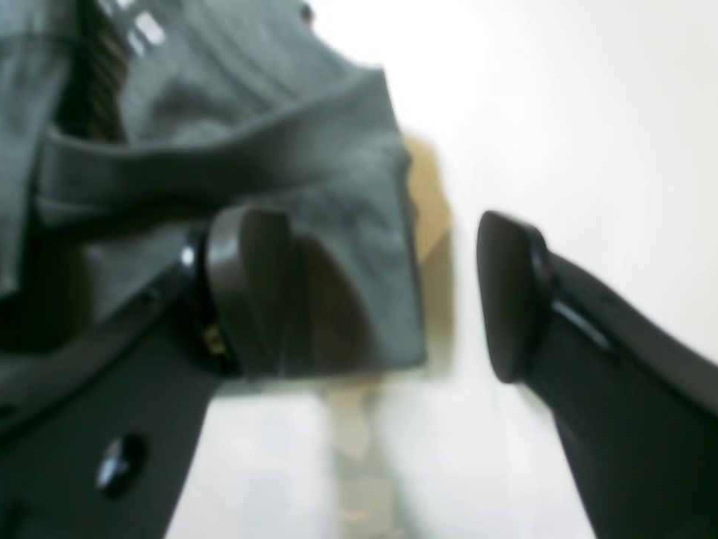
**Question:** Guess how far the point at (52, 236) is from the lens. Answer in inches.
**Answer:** 5.4 in.

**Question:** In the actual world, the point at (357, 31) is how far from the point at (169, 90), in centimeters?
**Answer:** 6.3 cm.

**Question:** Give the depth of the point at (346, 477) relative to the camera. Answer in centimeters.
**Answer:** 12.9 cm.

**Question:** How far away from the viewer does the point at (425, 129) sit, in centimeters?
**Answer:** 12.8 cm.

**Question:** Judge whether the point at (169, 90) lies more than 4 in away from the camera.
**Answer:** Yes.

